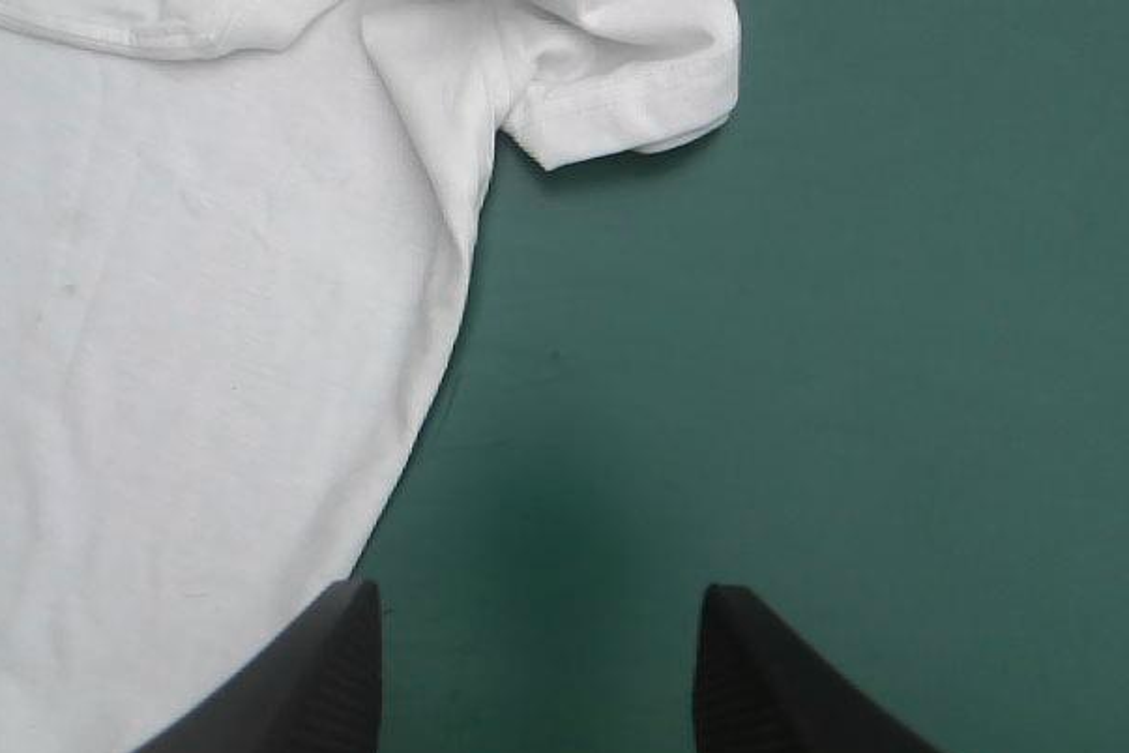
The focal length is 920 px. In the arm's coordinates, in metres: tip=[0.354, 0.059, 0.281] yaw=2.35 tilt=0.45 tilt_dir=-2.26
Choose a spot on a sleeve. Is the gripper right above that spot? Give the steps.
Sleeve: at (607, 75)
Going straight down, the gripper lands at: (555, 547)
Gap right in the picture ≈ 0.015 m
Gap up in the picture ≈ 0.157 m
Picture right, in the arm's axes = (cos(yaw), sin(yaw)) = (cos(2.35), sin(2.35)) = (-0.703, 0.711)
Picture up, in the arm's axes = (-sin(yaw), cos(yaw)) = (-0.711, -0.703)
Move = gap right · picture right + gap up · picture up = 0.015 · (-0.703, 0.711) + 0.157 · (-0.711, -0.703) = (-0.122, -0.100) m
Goal = tip + move = (0.354, 0.059) + (-0.122, -0.100) = (0.232, -0.041) m
Length of the move = √((-0.122)² + (-0.100)²) = 0.158 m
Lined up (within 0.02 m)? 0.158 ≥ 0.02, so no
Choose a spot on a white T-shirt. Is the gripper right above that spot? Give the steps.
White T-shirt: at (206, 205)
Going straight down, the gripper lands at: (555, 547)
Gap right in the picture ≈ -0.124 m
Gap up in the picture ≈ 0.117 m
Picture right, in the arm's axes = (cos(yaw), sin(yaw)) = (cos(2.35), sin(2.35)) = (-0.703, 0.711)
Picture up, in the arm's axes = (-sin(yaw), cos(yaw)) = (-0.711, -0.703)
Move = gap right · picture right + gap up · picture up = -0.124 · (-0.703, 0.711) + 0.117 · (-0.711, -0.703) = (0.004, -0.170) m
Goal = tip + move = (0.354, 0.059) + (0.004, -0.170) = (0.358, -0.111) m
Length of the move = √(0.004² + (-0.170)²) = 0.170 m
Lined up (within 0.02 m)? 0.170 ≥ 0.02, so no
